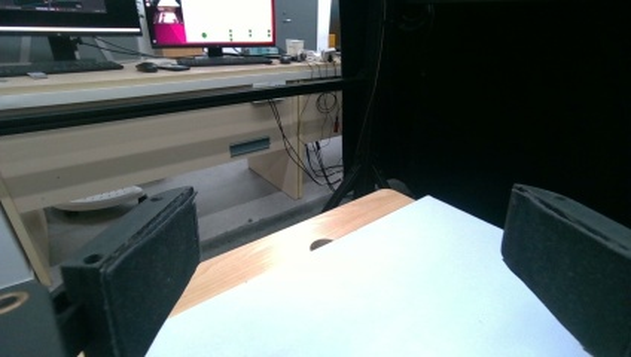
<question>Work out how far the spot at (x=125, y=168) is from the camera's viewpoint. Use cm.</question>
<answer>Around 127.3 centimeters</answer>
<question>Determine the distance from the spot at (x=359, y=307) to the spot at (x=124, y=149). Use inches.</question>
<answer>Around 47.2 inches</answer>
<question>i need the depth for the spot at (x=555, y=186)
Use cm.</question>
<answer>Around 109.6 centimeters</answer>
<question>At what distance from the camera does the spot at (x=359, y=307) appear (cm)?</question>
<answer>Around 39.0 centimeters</answer>
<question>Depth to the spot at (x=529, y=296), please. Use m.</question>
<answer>Around 0.406 meters</answer>
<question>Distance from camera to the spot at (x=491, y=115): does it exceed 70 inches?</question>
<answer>No</answer>
